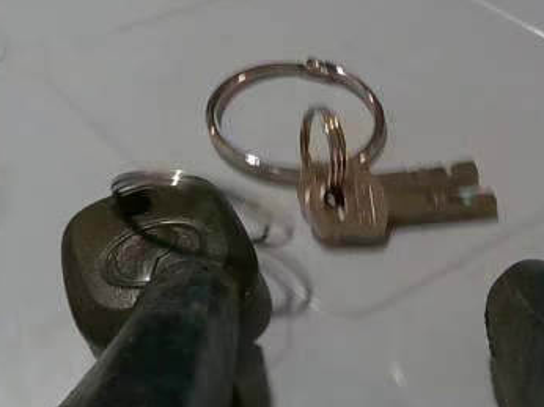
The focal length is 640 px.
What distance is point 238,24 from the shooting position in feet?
0.59

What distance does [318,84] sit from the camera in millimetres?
161

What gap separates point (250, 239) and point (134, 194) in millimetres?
24

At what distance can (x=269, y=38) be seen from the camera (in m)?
0.17

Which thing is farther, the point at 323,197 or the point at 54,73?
the point at 54,73

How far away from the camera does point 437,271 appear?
0.403 ft

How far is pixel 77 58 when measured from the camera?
0.17 meters

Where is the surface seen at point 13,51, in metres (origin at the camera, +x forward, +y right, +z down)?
(0.169, -0.065, -0.038)

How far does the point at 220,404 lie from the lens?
90mm

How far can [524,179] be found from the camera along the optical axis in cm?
14.0

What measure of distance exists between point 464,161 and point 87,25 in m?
0.10

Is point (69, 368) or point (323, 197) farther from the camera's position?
point (323, 197)

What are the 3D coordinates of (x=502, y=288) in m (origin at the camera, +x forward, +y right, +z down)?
(0.107, 0.040, 0.015)

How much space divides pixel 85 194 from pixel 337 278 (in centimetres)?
5.5

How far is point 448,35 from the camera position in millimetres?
179

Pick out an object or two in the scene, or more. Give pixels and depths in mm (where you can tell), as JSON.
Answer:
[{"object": "brass key", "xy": [387, 198], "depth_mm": 134}, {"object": "big ring", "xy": [294, 120]}, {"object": "dark-headed key", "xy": [143, 263], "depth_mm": 112}]

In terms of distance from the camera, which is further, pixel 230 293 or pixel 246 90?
pixel 246 90
